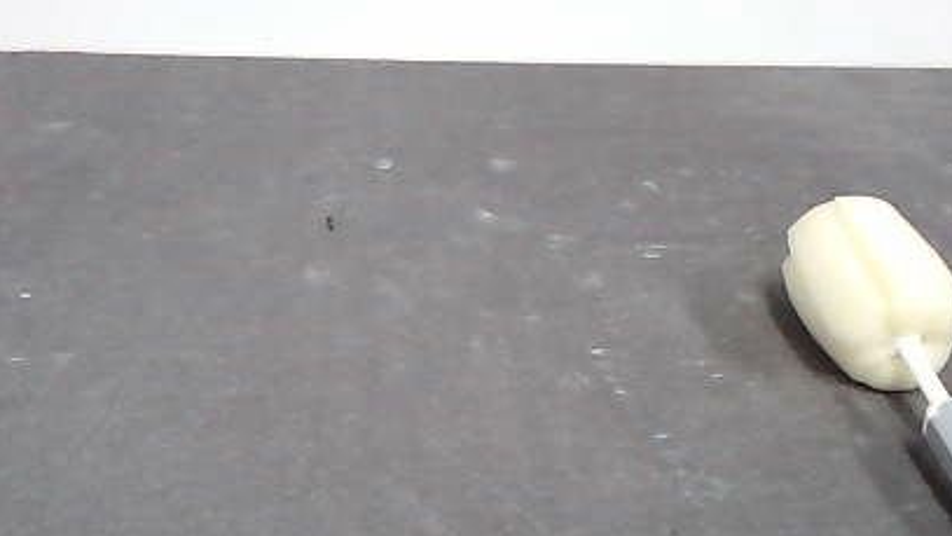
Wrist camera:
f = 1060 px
(1) A puck slides from the sponge horizontally toward the right border of the image. Will it go over the image's central vertical line?
Solution: no
(2) Looking at this photo's reflection in a mirror, which side of the picture is the sponge on, right or left?
Solution: left
